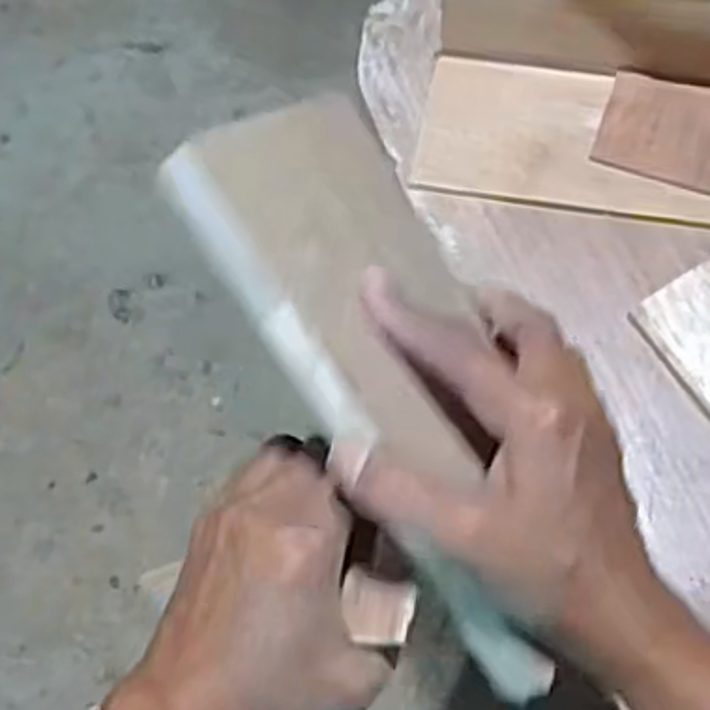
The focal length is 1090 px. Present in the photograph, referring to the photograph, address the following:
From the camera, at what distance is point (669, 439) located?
0.597 m

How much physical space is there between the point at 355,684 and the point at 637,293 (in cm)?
35.6

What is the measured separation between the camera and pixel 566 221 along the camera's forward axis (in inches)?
25.93

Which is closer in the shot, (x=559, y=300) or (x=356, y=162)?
(x=356, y=162)

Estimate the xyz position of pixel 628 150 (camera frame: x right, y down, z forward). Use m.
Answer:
(0.166, -0.123, 0.664)

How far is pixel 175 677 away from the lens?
358mm

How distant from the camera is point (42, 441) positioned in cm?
149.5

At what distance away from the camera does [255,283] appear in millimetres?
343

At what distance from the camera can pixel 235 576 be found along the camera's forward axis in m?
0.357

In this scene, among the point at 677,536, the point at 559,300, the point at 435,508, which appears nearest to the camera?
the point at 435,508

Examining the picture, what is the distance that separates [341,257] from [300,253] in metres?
0.017

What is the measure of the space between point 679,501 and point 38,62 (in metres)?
1.406

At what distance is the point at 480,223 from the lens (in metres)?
0.662

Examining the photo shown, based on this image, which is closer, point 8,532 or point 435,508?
point 435,508

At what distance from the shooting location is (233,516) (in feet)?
1.191

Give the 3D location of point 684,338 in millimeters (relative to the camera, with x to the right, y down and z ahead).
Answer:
(187, -9, 610)

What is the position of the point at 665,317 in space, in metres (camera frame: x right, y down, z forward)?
(0.177, -0.021, 0.616)

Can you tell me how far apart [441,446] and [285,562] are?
0.063m

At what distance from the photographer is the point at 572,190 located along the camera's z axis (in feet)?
2.181

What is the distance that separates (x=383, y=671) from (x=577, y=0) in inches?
17.37

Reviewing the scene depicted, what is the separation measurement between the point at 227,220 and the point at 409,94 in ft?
1.256

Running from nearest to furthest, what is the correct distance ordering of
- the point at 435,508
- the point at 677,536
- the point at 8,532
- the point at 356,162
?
1. the point at 435,508
2. the point at 356,162
3. the point at 677,536
4. the point at 8,532

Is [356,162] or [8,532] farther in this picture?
[8,532]
